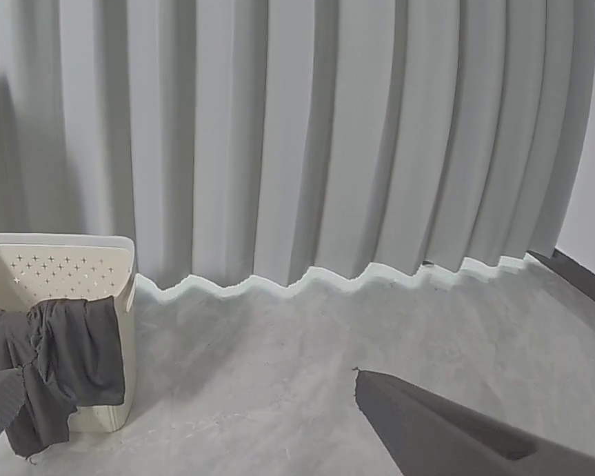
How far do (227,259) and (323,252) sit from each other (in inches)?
13.37

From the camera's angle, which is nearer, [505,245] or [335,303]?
[335,303]

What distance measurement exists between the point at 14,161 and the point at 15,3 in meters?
0.460

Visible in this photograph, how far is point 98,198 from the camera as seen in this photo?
91.6 centimetres

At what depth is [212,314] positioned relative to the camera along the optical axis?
3.463ft

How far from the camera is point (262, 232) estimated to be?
1156 millimetres

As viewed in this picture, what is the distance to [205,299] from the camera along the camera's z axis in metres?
1.113

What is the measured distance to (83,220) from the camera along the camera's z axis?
0.969 meters

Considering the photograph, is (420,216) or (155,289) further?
(420,216)

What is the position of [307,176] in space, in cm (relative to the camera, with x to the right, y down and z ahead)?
(3.3, -17.7, 106.5)

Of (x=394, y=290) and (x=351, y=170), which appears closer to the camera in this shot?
(x=351, y=170)

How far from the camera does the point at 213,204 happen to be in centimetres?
104.4

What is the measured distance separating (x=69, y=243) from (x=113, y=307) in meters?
0.285

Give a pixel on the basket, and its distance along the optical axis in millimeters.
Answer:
(51,264), 666 millimeters

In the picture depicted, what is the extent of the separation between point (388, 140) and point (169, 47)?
0.694 m

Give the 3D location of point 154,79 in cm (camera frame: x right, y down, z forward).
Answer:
(-35.5, -41.4, 82.4)

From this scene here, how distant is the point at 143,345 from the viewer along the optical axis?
881 mm

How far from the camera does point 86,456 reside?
22.27 inches
